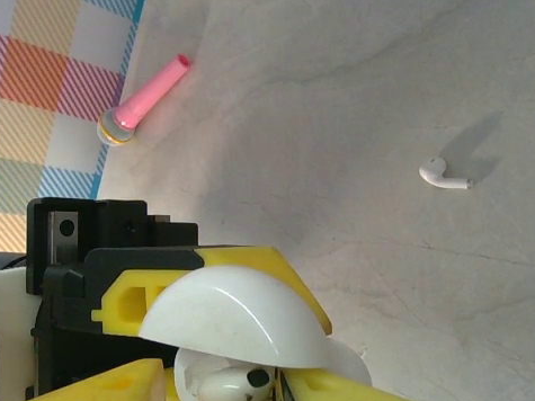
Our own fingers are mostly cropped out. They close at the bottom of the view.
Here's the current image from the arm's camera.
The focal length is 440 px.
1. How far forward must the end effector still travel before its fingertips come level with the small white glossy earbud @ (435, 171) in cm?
roughly 20.1cm
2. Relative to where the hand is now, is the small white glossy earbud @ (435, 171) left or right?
right
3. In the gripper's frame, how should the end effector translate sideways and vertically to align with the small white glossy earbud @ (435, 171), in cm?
right 14.0cm, down 2.7cm
